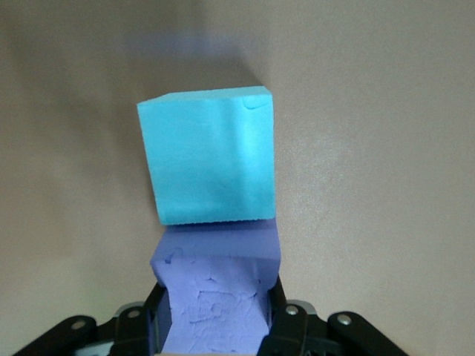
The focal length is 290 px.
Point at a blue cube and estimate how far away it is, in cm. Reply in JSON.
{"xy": [208, 139], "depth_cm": 13.0}
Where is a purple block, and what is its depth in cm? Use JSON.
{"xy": [217, 268], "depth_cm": 13.3}
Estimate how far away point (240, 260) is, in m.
0.131
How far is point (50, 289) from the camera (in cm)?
23.5
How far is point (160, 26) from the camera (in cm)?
16.6
